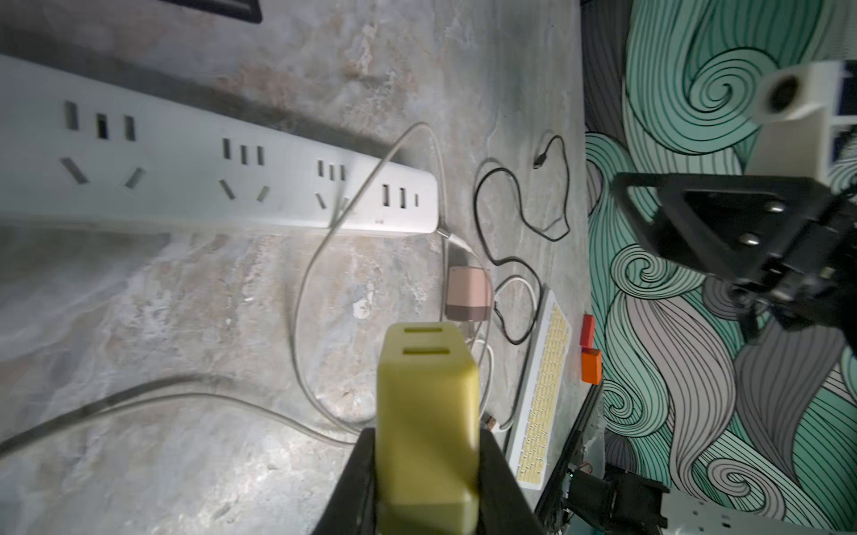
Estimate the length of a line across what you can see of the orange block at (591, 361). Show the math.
Actual size ≈ 6.7 cm
Endpoints: (591, 348), (591, 384)
Size in pixels = 384 − 348 = 36 px
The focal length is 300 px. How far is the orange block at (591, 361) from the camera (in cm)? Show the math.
Distance from the camera = focal length × actual size / size in pixels = 300 × 6.7 / 36 = 55.8 cm
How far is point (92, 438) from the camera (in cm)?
11.7
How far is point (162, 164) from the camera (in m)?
0.110
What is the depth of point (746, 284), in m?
0.210
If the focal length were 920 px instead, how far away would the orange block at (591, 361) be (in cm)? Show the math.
Distance from the camera = focal length × actual size / size in pixels = 920 × 6.7 / 36 = 171.2 cm
